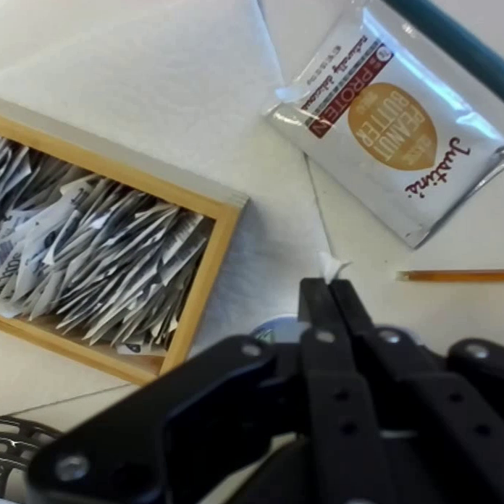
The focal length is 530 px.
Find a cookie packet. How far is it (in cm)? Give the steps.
Pixel: (379, 119)
Edge pixels: (316, 52), (475, 191)
Size in pixels = sqrt((475 - 316)^2 + (191 - 52)^2) = 211 px
Real size: about 10.1 cm
Distance = focal length * real size / size in pixels = 530 * 10.1 / 211 = 25.4 cm
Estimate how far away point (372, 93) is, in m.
0.248
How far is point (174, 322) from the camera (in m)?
0.232
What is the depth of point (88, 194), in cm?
22.3
